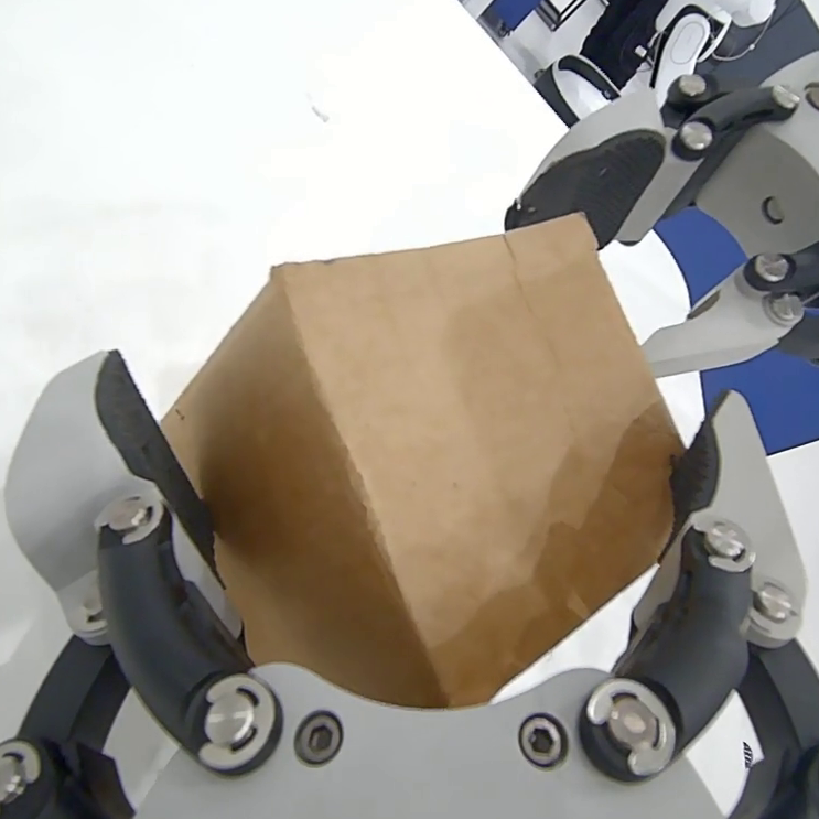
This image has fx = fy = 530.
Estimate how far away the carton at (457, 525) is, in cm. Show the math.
True size ≈ 7.8 cm
Endpoints: (353, 258), (516, 675)
Size in pixels = √((516 - 353)² + (675 - 258)²) = 448 px
Distance = focal length × true size / size in pixels = 530 × 7.8 / 448 = 9.2 cm
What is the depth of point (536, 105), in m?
0.475
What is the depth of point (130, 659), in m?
0.065
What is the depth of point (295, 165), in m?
0.229
